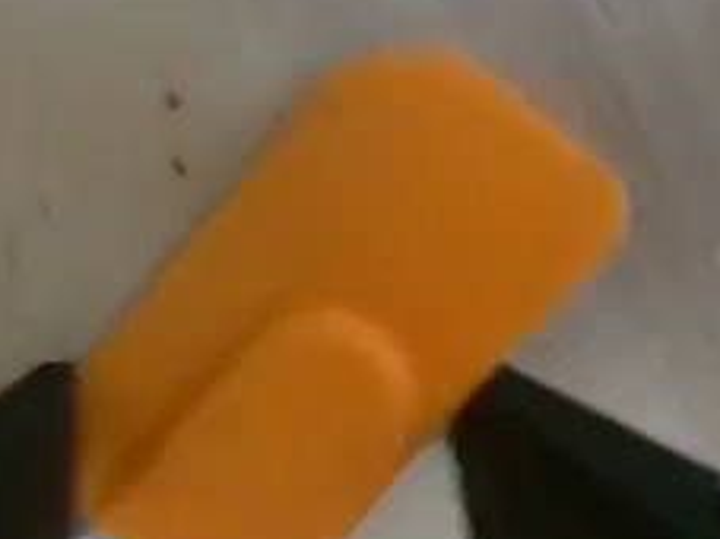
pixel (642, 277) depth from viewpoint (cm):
8.6
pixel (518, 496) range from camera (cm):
9.2
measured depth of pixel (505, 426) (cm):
9.2
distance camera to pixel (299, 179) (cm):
7.7
